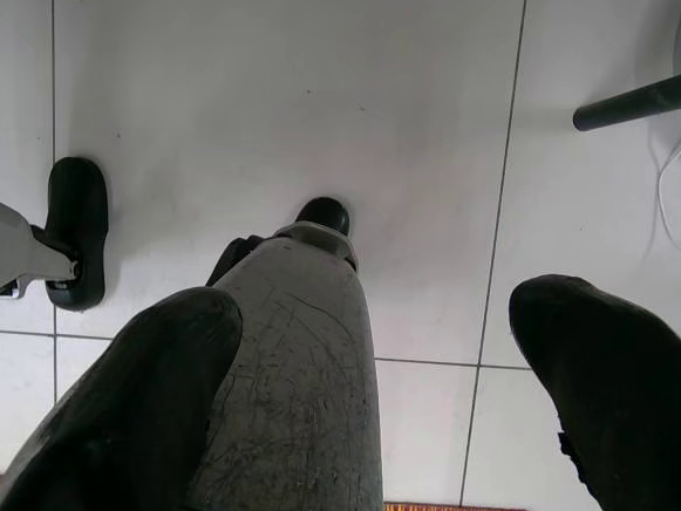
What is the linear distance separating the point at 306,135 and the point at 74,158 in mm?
268

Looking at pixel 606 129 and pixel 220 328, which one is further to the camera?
pixel 606 129

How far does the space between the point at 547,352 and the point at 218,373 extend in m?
0.061

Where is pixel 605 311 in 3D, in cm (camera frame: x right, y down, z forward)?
(4.4, 0.9, 7.9)

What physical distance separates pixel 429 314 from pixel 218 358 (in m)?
0.511

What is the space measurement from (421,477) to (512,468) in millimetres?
120

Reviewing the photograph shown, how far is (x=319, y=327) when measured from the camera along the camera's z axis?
5.59 inches

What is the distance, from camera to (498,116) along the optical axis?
1.775ft

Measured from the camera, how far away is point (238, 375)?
108 millimetres

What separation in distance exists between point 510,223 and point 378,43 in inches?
10.08

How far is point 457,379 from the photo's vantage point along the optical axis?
60.0 centimetres

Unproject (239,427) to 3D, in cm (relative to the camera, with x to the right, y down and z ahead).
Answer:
(-2.0, 3.5, 9.5)

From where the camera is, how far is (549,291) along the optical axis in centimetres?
9.2

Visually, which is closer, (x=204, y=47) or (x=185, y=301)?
(x=185, y=301)

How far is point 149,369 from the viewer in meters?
0.068

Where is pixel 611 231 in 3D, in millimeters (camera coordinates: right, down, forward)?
(320, -28, 560)

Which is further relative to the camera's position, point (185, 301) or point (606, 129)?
point (606, 129)

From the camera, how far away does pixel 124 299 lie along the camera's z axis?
22.58 inches

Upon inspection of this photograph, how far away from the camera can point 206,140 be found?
54.6cm

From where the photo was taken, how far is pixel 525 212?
557 millimetres

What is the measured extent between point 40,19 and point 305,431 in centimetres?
62.0
